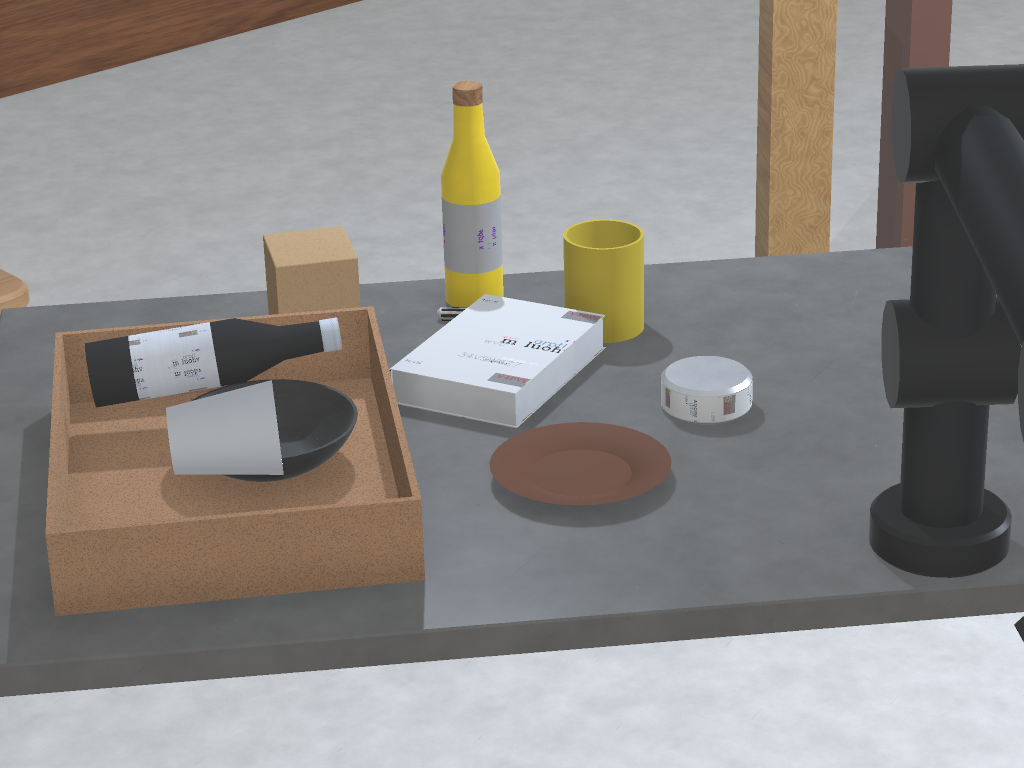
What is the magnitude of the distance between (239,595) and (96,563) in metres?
0.119

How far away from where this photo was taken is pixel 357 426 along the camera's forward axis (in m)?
2.243

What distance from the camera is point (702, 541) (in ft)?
6.677

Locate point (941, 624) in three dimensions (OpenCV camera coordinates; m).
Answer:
(0.572, 0.320, 3.223)

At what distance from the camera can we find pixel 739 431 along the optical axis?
7.284ft

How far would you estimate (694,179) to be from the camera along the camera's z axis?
187.60 inches

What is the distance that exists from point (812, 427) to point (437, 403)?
1.147 feet

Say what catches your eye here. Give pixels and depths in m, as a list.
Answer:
- mug [606, 275]: 2.374 m
- cup [226, 433]: 2.023 m

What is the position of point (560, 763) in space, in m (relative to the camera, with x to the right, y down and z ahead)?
(0.059, 0.463, 2.953)

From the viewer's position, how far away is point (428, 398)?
2274mm

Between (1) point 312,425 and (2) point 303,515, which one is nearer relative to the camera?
(2) point 303,515

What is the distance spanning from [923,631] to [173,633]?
60.14 inches

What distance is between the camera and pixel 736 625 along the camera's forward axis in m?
1.948

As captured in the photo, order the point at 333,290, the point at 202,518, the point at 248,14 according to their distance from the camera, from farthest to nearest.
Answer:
the point at 248,14
the point at 333,290
the point at 202,518

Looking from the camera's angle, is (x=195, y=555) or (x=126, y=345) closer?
(x=195, y=555)

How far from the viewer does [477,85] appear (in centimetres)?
241.6

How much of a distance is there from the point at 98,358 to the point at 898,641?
1376mm

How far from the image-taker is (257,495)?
2.125 m
